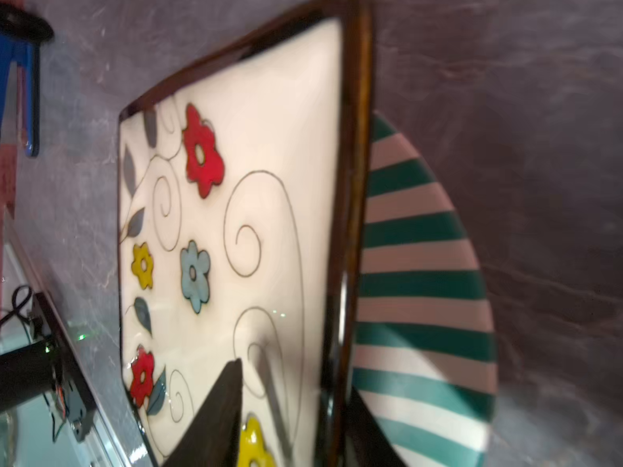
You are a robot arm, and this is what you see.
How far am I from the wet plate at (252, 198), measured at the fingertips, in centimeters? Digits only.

6.2

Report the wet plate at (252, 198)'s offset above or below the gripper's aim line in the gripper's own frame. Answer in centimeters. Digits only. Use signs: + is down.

-4.9

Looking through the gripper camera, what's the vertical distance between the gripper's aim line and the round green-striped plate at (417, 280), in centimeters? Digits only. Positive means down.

-2.4

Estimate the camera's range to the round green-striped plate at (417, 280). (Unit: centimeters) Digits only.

10.3

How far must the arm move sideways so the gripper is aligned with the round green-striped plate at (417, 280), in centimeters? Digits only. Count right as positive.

5.3

